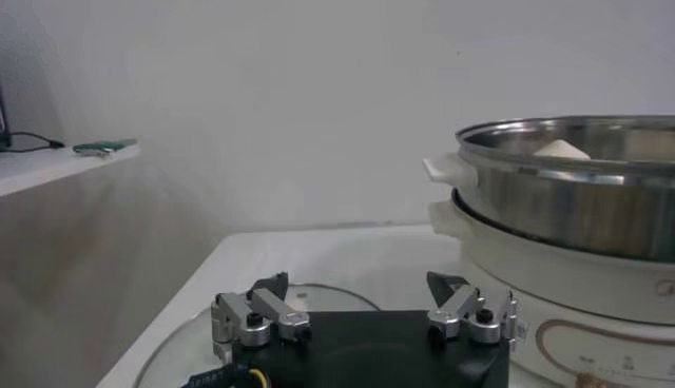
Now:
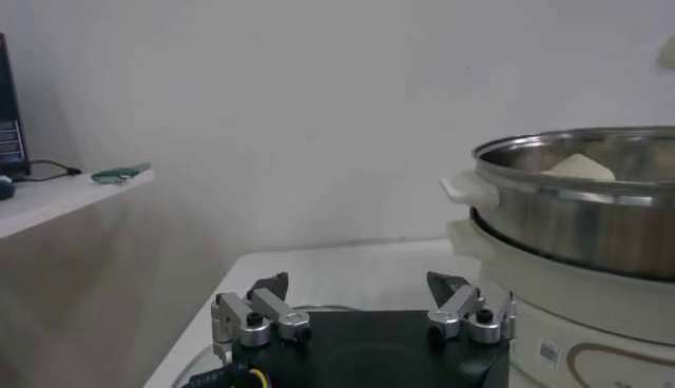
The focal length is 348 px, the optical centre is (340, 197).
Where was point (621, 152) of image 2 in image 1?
[601, 140]
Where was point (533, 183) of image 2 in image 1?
[511, 163]
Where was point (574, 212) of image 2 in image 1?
[550, 191]
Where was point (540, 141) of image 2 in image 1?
[523, 128]
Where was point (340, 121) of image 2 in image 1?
[329, 103]
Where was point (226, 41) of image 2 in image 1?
[215, 16]
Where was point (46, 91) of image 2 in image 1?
[28, 60]
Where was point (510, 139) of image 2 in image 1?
[494, 124]
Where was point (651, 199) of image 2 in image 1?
[623, 178]
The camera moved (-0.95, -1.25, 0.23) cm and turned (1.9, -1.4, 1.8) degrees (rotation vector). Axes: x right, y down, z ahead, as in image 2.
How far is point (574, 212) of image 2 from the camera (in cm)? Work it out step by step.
Same point in image 1: (550, 191)
Lens distortion: small
With the camera's turn undone = (550, 191) rotated by (-1.9, 1.4, -1.8) degrees = (562, 196)
Parallax in y = 196 − 212 = -16 px
Pixels from centre = 196 − 197 = -1 px
Depth = (focal length × move down − pixels from centre × move ahead) ÷ parallax = (348 × (-1.25) − (-1) × 0.23) ÷ (-16) = (-435 − (-0.23)) ÷ (-16) = -434.77 ÷ (-16) = 27.2 cm
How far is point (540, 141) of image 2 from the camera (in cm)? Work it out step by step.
Same point in image 1: (523, 128)
Lens distortion: small
With the camera's turn undone = (523, 128) rotated by (-1.9, 1.4, -1.8) degrees = (531, 133)
Parallax in x = 531 − 540 = -9 px, too small to triangulate
Depth by eye ≈ 46.4 cm
